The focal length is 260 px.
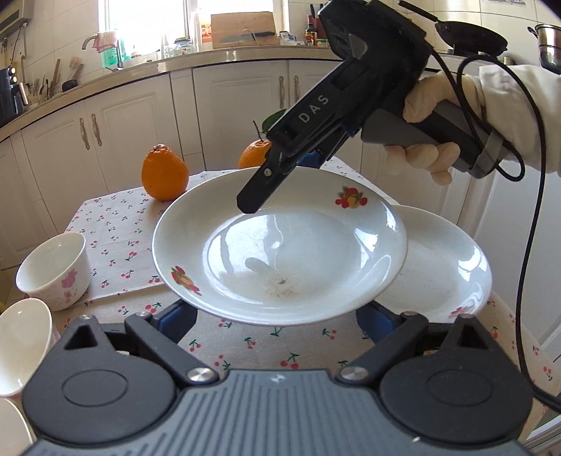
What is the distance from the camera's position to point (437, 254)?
0.881 ft

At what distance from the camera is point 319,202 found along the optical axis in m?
0.21

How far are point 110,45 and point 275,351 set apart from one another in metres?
1.46

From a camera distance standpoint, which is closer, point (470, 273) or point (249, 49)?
point (470, 273)

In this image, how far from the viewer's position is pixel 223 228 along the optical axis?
19.2 centimetres

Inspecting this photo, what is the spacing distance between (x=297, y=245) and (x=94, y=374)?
0.15 metres

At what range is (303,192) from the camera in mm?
216

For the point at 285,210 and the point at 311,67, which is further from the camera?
the point at 311,67

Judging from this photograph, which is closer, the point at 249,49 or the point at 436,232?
the point at 436,232

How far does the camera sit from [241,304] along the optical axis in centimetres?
13.9

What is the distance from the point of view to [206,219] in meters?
0.19

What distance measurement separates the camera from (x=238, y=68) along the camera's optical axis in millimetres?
854

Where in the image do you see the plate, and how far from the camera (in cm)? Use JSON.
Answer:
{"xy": [280, 245], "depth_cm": 18.1}

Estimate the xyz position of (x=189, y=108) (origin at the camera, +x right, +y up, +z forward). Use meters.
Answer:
(-0.344, 0.496, 0.894)

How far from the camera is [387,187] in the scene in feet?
3.62

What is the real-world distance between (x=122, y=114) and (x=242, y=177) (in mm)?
934

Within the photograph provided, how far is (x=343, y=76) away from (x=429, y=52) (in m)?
0.07

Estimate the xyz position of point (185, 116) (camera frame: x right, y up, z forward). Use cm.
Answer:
(-36.4, 47.0, 90.7)
